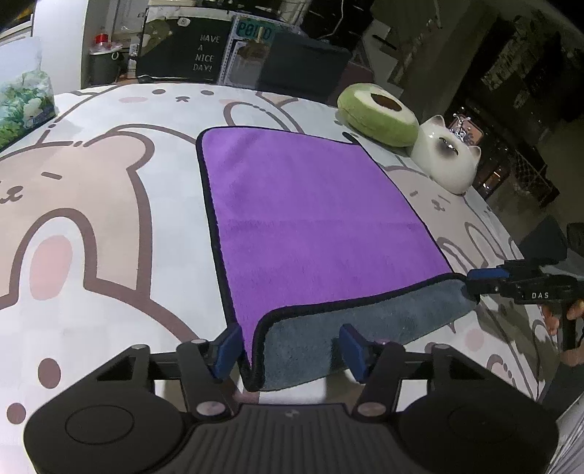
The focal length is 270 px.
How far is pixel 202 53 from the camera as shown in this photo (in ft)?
4.51

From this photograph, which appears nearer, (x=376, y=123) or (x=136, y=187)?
(x=136, y=187)

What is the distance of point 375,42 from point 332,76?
1096mm

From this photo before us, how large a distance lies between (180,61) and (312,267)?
1983 mm

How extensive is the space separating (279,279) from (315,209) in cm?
10.5

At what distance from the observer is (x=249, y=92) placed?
17.61 inches

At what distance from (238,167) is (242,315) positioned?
174 mm

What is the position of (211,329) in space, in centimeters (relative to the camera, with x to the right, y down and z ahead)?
(-5.4, 4.3, 17.9)

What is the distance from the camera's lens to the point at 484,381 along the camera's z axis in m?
0.06

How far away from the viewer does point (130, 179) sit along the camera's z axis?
0.752 feet

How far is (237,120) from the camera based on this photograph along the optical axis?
36.1 centimetres

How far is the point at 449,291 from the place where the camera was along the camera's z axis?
0.27 metres

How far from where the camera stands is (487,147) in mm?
2067

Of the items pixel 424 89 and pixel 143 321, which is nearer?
pixel 143 321

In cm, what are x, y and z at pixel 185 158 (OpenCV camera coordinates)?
(-11.8, -12.1, 27.3)

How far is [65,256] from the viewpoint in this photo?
0.16 m

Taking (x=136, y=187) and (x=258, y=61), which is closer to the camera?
(x=136, y=187)
